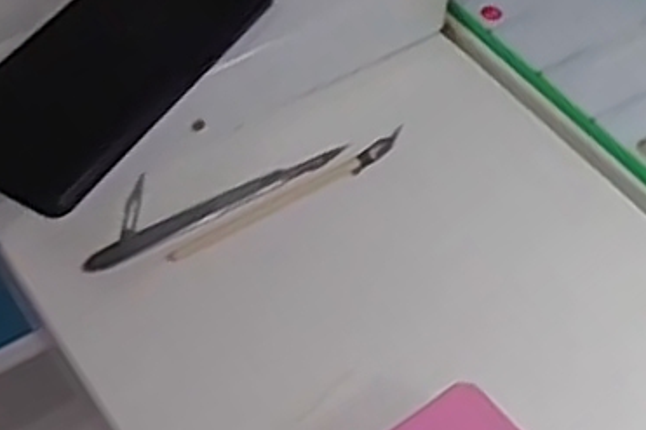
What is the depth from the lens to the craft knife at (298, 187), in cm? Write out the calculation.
Edge pixels: (169, 261), (400, 135)
Actual size parallel to the image plane: about 12.0 cm
Size in pixels = sqrt((400 - 169)^2 + (261 - 135)^2) = 263 px
Focal length: about 1110 px
Distance = focal length * actual size / size in pixels = 1110 * 12.0 / 263 = 50.6 cm
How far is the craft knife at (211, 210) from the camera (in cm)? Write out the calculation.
Edge pixels: (81, 265), (342, 151)
Actual size parallel to the image plane: about 13.0 cm
Size in pixels = sqrt((342 - 81)^2 + (265 - 151)^2) = 285 px
Distance = focal length * actual size / size in pixels = 1110 * 13.0 / 285 = 50.6 cm
